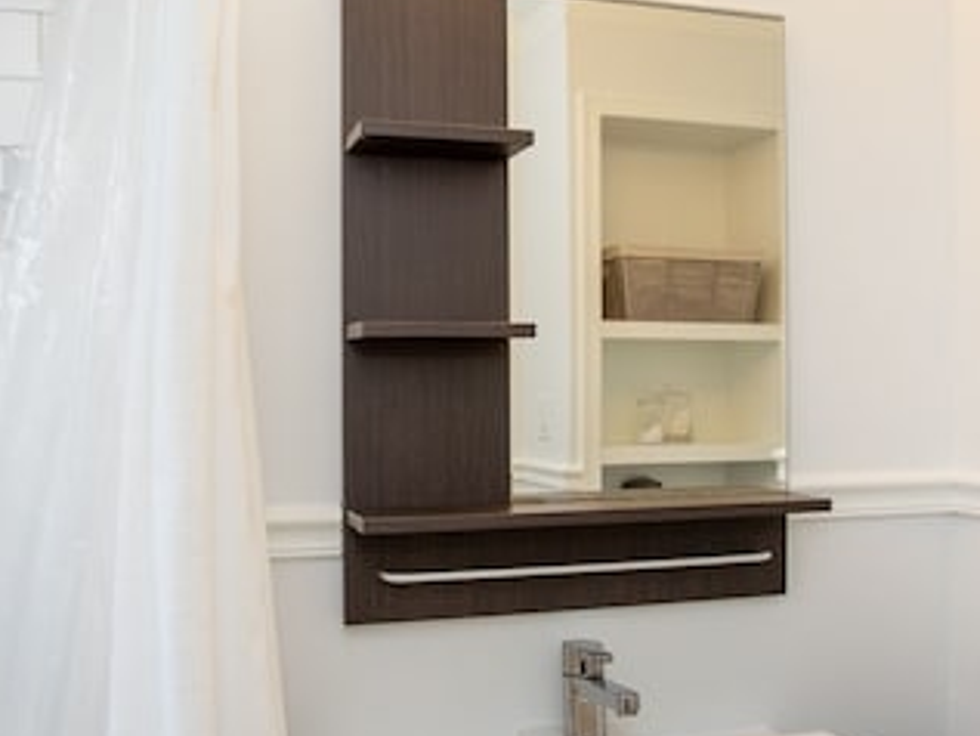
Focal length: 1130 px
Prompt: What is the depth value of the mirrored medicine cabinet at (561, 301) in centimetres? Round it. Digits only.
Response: 127

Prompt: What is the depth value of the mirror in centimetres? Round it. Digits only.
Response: 130

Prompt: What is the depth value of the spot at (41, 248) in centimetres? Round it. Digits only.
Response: 100

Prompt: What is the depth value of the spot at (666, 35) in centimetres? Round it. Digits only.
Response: 132

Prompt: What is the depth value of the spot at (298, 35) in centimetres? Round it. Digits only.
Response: 122

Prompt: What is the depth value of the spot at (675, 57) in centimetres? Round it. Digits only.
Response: 132

